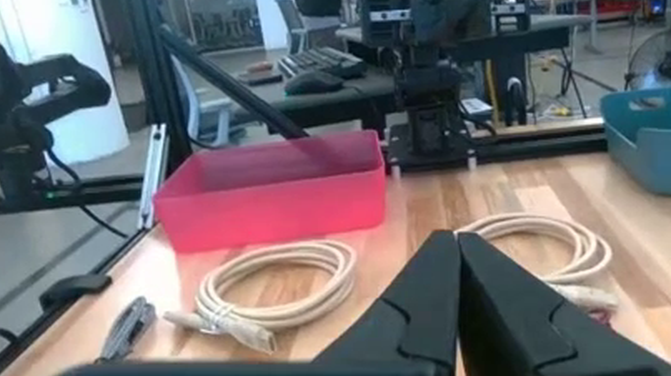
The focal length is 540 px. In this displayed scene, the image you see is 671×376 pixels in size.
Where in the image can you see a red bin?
(272,183)

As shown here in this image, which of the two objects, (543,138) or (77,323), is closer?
(77,323)

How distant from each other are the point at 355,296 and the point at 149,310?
0.583 ft

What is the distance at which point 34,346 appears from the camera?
1.599 ft

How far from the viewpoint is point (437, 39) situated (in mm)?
558

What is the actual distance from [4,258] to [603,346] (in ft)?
10.58

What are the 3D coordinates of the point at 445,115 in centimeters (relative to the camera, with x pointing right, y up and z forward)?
(15.5, 10.2, 75.0)

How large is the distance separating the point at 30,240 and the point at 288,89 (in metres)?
2.45

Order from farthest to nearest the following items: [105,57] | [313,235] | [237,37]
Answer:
[237,37], [105,57], [313,235]

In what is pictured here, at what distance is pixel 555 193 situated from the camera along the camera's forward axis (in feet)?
2.01

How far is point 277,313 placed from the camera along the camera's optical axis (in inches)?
17.31

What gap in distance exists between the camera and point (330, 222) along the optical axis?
606mm

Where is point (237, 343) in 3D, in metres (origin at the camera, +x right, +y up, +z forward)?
(-0.074, -0.119, 0.438)

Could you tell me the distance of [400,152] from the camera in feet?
2.56

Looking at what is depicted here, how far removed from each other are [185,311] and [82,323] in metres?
0.09

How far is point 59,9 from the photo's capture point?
11.004ft

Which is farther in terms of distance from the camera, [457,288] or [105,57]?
[105,57]

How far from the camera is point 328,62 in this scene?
129.2 centimetres
